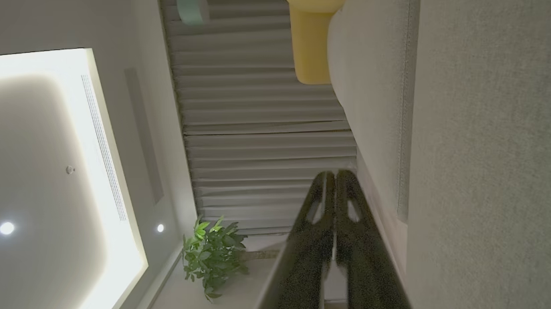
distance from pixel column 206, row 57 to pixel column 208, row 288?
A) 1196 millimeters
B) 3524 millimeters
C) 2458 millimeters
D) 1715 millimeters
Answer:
C)
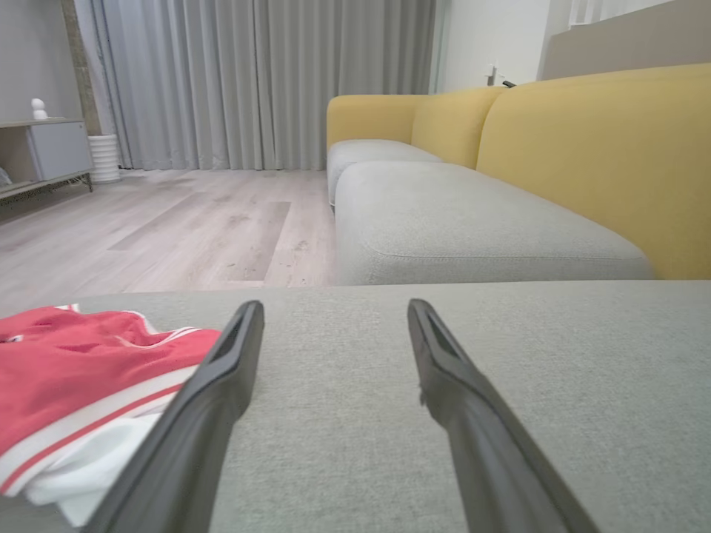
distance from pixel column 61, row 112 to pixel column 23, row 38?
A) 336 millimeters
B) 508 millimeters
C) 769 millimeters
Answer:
B)
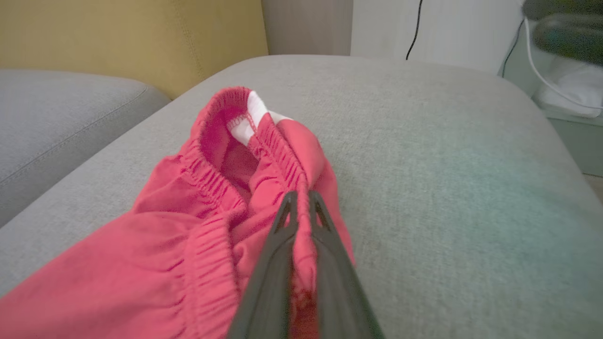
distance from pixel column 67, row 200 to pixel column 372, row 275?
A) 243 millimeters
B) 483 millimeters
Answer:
A)
